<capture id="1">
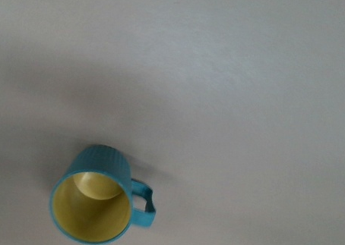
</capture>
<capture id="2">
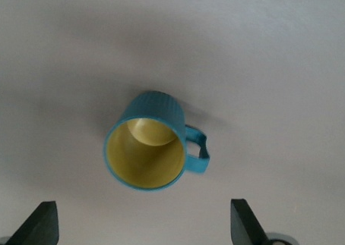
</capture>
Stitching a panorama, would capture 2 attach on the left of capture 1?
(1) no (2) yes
2
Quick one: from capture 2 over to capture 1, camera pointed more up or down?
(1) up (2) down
1
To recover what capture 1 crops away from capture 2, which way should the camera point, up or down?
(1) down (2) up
1
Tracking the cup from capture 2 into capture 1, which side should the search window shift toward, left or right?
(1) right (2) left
2
